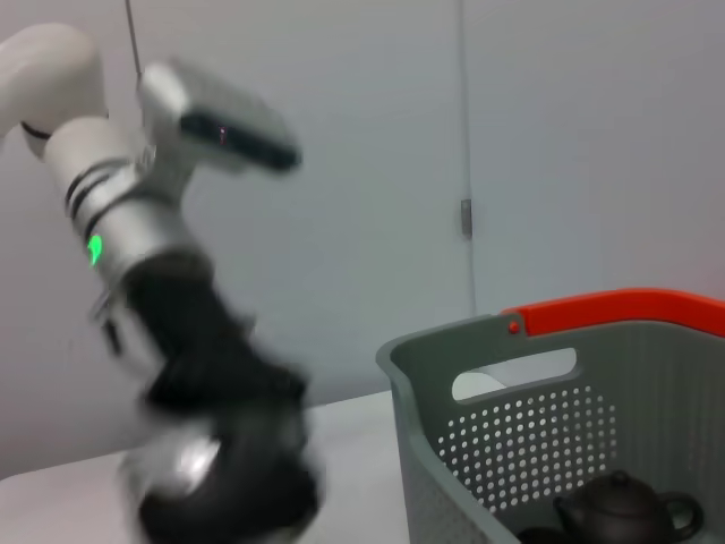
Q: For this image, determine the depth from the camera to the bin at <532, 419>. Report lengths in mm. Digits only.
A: 533
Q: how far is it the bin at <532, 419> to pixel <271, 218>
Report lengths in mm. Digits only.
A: 392
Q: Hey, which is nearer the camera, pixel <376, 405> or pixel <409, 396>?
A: pixel <409, 396>
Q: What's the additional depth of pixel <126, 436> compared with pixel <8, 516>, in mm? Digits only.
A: 167
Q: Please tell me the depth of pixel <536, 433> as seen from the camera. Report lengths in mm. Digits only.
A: 537
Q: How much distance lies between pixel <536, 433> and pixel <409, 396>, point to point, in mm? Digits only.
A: 183
